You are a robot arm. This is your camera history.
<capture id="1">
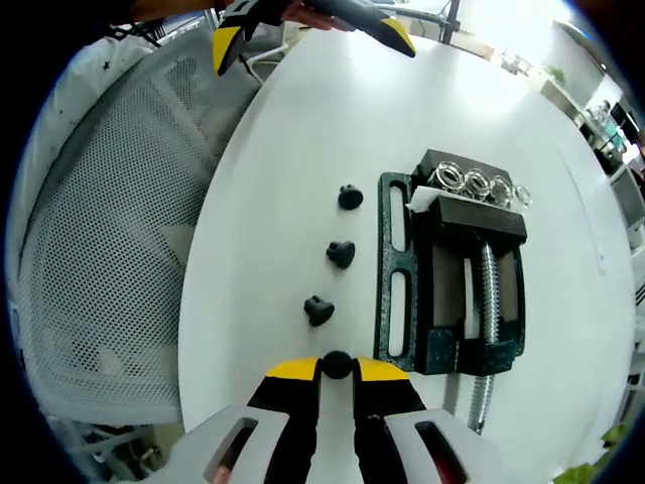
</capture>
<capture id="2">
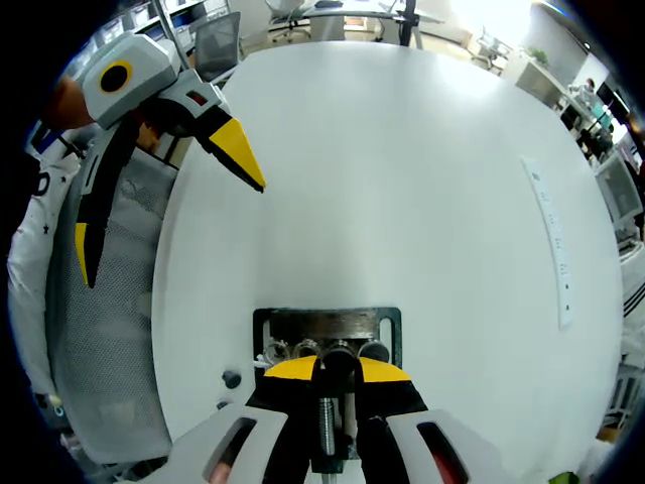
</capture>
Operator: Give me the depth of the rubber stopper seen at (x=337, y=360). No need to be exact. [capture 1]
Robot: 12 centimetres
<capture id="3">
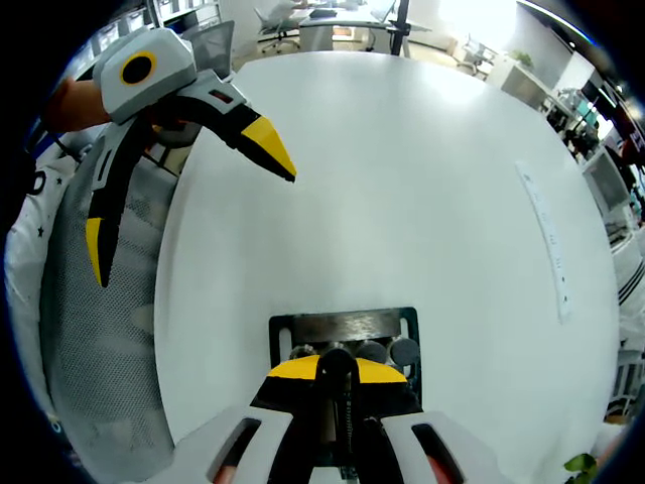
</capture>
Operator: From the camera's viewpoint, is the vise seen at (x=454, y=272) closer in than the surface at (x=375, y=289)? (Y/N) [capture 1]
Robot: Y
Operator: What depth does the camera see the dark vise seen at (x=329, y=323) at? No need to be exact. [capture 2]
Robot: 15 centimetres
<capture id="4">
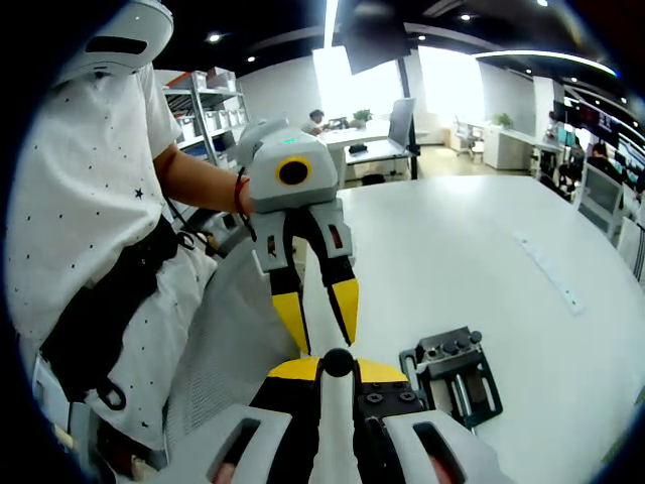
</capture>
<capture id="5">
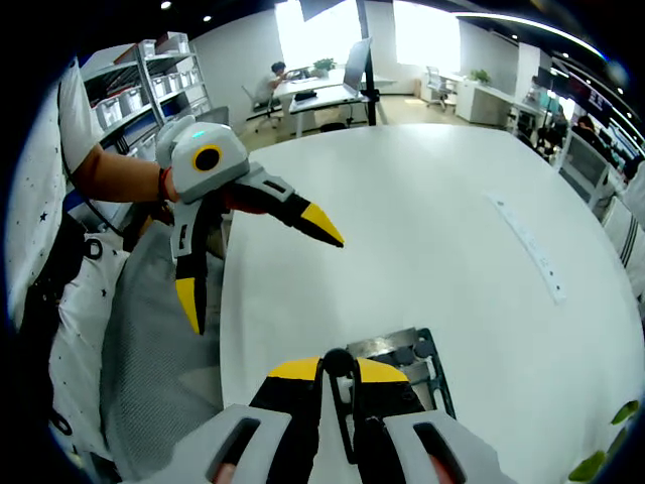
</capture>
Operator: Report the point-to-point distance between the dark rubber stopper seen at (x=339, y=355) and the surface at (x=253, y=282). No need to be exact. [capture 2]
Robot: 12 centimetres
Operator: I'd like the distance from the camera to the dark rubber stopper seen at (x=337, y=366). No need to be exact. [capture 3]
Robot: 11 centimetres
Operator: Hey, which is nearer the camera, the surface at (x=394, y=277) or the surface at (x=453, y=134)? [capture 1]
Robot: the surface at (x=394, y=277)
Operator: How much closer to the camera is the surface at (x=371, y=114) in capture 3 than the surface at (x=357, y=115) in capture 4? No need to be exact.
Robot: 238 centimetres
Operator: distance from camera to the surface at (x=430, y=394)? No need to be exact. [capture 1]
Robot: 12 centimetres
